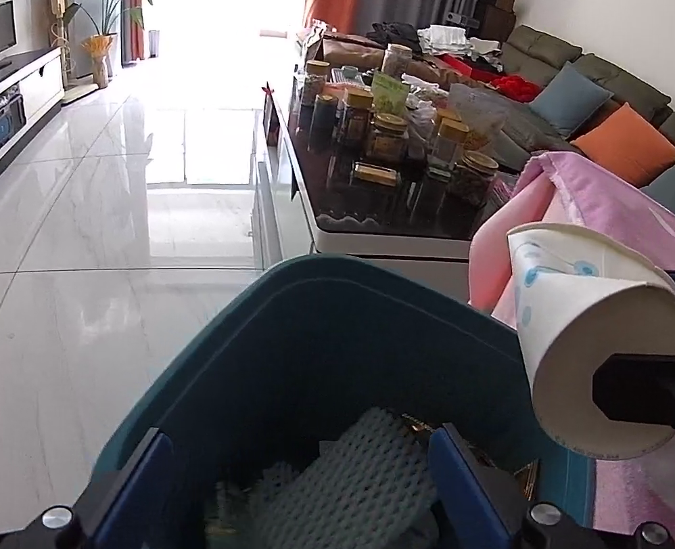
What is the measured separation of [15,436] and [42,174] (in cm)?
129.3

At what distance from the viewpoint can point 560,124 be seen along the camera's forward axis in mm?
1871

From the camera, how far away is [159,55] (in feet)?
10.295

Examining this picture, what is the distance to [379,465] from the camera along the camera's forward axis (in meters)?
0.241

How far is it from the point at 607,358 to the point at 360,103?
3.196 ft

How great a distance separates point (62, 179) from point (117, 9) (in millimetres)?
1866

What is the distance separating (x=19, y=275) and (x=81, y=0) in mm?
2261

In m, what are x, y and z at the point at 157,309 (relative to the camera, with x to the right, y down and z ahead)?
(-0.487, 0.086, 1.052)

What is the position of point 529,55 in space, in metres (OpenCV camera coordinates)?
(1.336, -1.530, 2.364)

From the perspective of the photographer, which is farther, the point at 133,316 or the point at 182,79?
the point at 182,79

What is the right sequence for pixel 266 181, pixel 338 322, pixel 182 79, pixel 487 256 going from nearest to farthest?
pixel 338 322
pixel 487 256
pixel 266 181
pixel 182 79

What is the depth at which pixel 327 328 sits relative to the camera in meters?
0.236

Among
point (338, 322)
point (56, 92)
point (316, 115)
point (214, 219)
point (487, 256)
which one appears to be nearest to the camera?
point (338, 322)

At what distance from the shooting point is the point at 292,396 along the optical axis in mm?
250

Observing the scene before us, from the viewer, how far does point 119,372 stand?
870 mm

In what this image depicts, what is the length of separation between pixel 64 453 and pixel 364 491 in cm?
78.1

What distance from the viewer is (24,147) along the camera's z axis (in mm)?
1630

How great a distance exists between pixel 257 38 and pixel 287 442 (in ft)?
13.446

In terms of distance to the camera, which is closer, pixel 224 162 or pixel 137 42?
pixel 224 162

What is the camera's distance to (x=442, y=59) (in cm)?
252.4

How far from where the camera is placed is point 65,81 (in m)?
2.149

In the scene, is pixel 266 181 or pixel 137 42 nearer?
pixel 266 181

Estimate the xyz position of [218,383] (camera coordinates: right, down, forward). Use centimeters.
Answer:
(-5.6, 5.1, 18.6)
